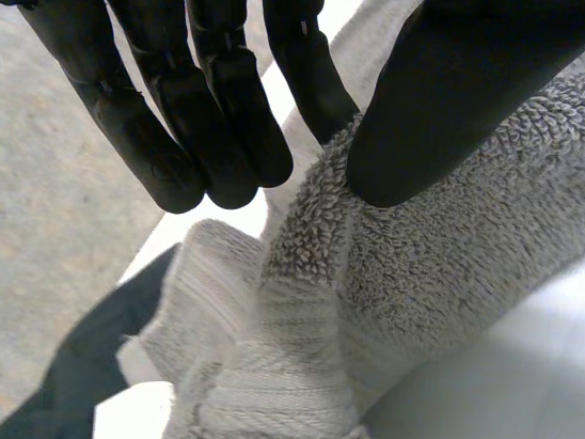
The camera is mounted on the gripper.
Determine the distance from point [4, 99] to point [38, 226].
(1) 53 millimetres
(2) 31 millimetres
(3) 90 millimetres
(4) 154 millimetres
4
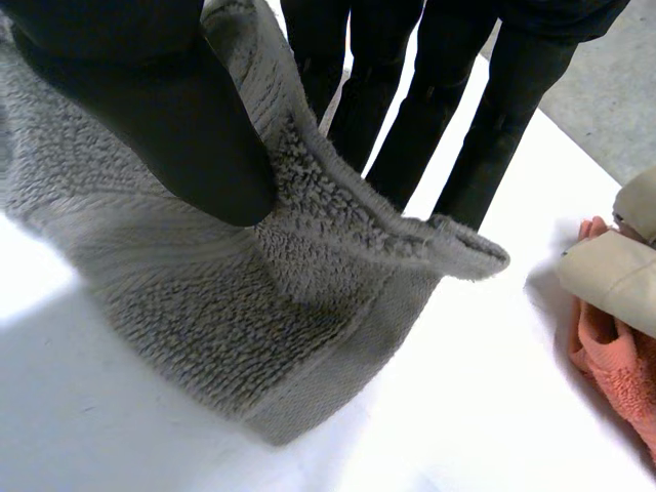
Determine the distance from point [31, 458] to the pink cloth located at [615, 370].
(1) 362 millimetres
(2) 256 millimetres
(3) 182 millimetres
(4) 129 millimetres
2
